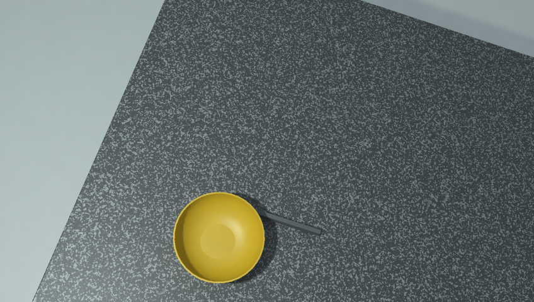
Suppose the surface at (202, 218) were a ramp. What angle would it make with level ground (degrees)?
33 degrees.
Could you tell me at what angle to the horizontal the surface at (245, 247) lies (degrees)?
35 degrees.
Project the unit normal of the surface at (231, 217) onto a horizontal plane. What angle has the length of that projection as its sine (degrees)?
33 degrees.
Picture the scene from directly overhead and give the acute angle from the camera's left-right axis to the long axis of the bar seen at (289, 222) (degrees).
16 degrees.
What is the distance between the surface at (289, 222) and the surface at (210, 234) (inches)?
6.8 inches.
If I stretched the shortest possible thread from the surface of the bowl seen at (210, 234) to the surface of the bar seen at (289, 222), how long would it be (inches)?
0.7 inches.
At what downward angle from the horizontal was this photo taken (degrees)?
68 degrees.
